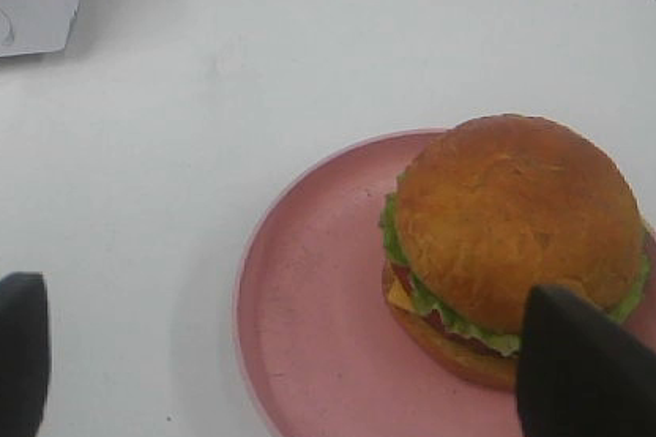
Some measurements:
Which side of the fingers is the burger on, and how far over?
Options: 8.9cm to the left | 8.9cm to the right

8.9cm to the right

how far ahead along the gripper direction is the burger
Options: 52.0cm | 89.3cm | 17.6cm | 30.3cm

17.6cm

